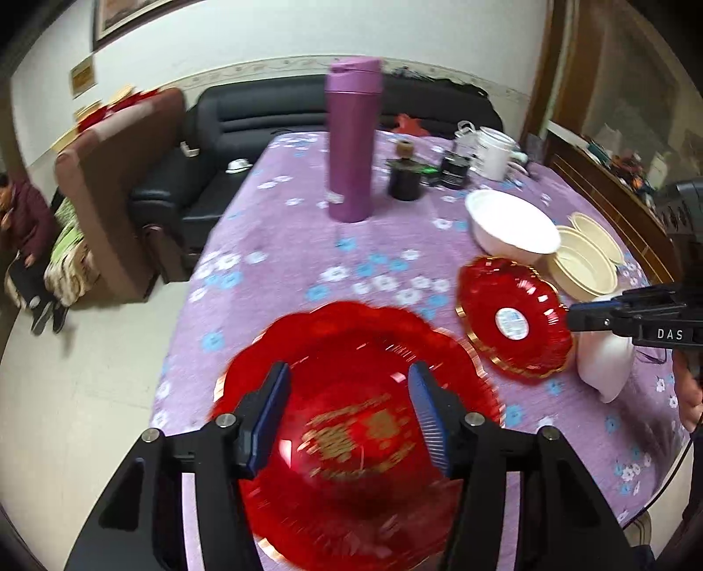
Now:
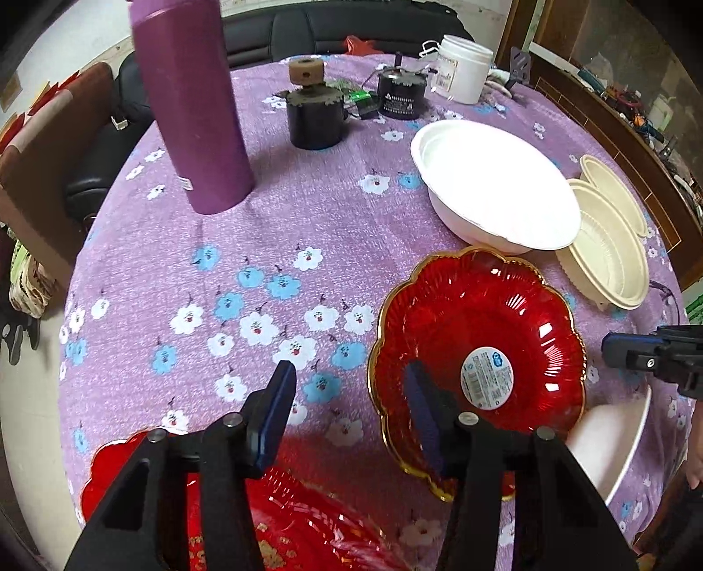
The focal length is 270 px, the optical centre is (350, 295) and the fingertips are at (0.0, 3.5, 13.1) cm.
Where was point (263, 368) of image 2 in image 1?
[390, 301]
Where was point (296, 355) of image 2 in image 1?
[409, 297]
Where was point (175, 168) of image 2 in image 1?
[329, 187]
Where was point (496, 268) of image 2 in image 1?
[513, 268]
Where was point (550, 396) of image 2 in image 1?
[551, 336]
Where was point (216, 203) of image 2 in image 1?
[351, 216]
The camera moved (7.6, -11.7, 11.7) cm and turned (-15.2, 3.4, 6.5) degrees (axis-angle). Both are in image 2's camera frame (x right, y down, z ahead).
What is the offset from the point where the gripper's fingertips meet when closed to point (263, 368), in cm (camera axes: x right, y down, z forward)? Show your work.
Same point in image 1: (390, 301)
Lens distortion: small
Without the rotation = (390, 301) rotated by (15.2, -3.4, -6.5) degrees = (371, 225)
Parallax in y = 225 - 368 = -143 px
Pixels from centre = 225 - 295 = -70 px
Depth = (focal length · move down - pixels from centre · move ahead) / parallax = (270 · (-11.7) - (-70) · 11.7) / (-143) = (-3159 - (-819)) / (-143) = -2340 / (-143) = 16.4 cm
Right of the camera ≈ -5.6 cm
Down from the camera ≈ 4.7 cm
Offset = (right, down, depth) - fingertips = (-5.6, 4.7, 16.4) - (0.0, 3.5, 13.1) = (-5.6, 1.2, 3.3) cm
Between the fingers? no
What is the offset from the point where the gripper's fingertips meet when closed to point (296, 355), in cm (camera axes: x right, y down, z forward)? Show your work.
Same point in image 1: (409, 297)
Lens distortion: small
Without the rotation = (409, 297) rotated by (15.2, -3.4, -6.5) degrees = (390, 218)
Parallax in y = 218 - 355 = -137 px
Pixels from centre = 218 - 295 = -77 px
Depth = (focal length · move down - pixels from centre · move ahead) / parallax = (270 · (-11.7) - (-77) · 11.7) / (-137) = (-3159 - (-900.9)) / (-137) = -2258.1 / (-137) = 16.5 cm
Right of the camera ≈ -3.4 cm
Down from the camera ≈ 3.8 cm
Offset = (right, down, depth) - fingertips = (-3.4, 3.8, 16.5) - (0.0, 3.5, 13.1) = (-3.4, 0.3, 3.4) cm
Between the fingers? no
